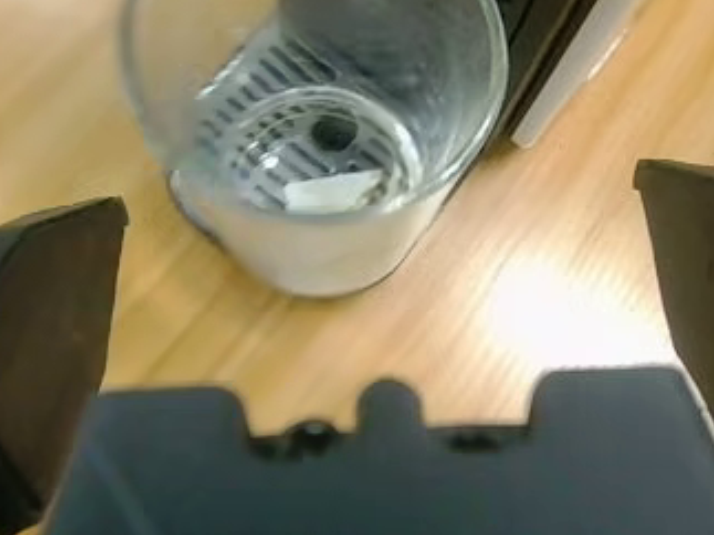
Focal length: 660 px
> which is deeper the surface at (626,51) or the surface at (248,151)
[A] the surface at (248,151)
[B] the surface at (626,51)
B
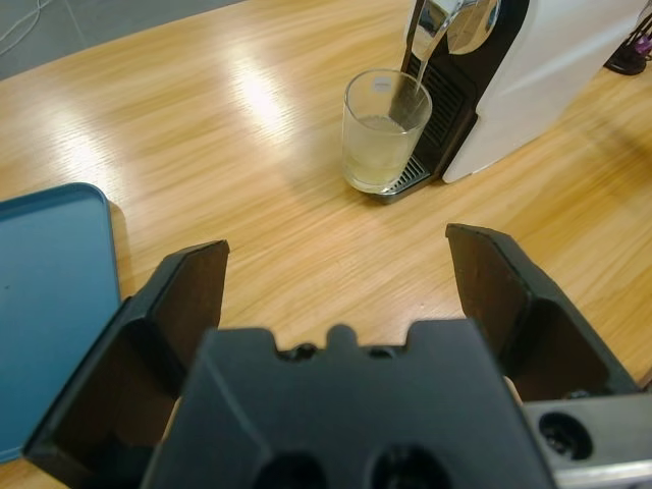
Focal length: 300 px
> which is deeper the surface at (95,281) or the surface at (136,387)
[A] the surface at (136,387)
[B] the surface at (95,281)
B
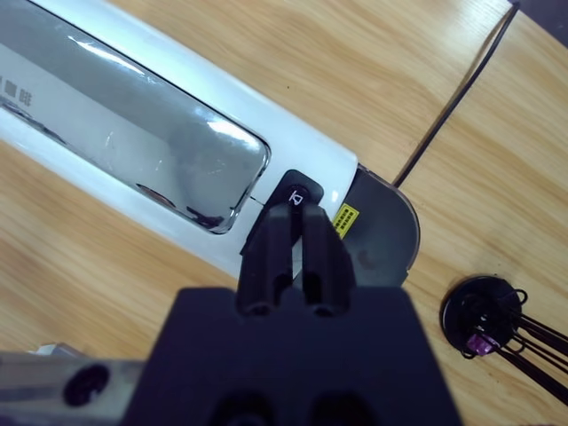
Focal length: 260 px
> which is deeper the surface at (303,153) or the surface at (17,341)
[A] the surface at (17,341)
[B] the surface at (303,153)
A
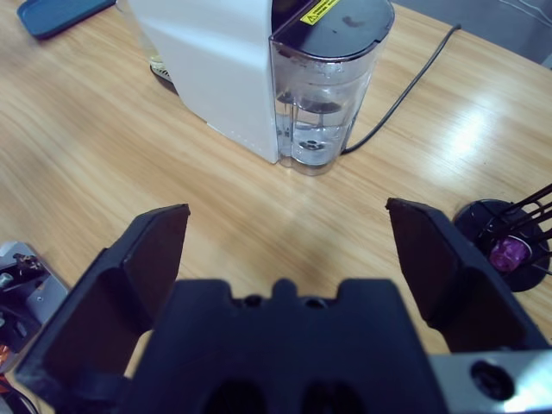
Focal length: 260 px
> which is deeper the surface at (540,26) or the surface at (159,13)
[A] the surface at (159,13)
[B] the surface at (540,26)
B
